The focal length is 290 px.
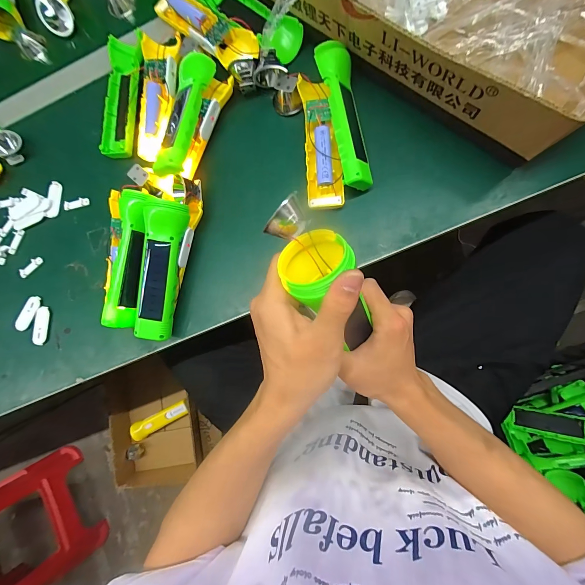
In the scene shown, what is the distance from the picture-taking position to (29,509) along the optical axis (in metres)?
1.245

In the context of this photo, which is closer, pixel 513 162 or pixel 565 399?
pixel 513 162

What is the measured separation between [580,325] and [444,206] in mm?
1005

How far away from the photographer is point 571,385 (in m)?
0.512

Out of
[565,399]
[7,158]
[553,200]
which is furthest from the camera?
[553,200]

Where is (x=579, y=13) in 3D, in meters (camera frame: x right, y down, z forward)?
(0.290, -0.282, 0.290)

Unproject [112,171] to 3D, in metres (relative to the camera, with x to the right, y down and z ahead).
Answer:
(-0.250, -0.168, 0.399)

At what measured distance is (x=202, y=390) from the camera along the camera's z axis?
71.9cm

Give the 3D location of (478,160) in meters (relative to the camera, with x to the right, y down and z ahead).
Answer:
(0.214, -0.151, 0.329)

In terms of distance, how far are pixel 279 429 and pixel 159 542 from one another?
0.596 feet

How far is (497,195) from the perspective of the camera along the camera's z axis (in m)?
0.326

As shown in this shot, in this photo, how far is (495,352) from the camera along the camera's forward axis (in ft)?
1.358

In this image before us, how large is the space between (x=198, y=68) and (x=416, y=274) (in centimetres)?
95.7

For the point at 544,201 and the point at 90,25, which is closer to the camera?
the point at 90,25

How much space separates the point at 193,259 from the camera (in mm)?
361

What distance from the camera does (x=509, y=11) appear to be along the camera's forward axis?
311mm

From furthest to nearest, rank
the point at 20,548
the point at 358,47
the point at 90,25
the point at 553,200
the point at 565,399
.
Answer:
the point at 20,548
the point at 553,200
the point at 565,399
the point at 90,25
the point at 358,47

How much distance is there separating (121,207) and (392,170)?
32.5 centimetres

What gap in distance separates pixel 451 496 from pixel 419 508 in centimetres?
5.5

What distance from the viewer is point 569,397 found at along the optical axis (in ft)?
1.679

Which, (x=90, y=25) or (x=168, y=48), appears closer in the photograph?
(x=168, y=48)

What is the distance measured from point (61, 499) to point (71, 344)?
1187 mm

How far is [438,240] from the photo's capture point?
3.428 ft
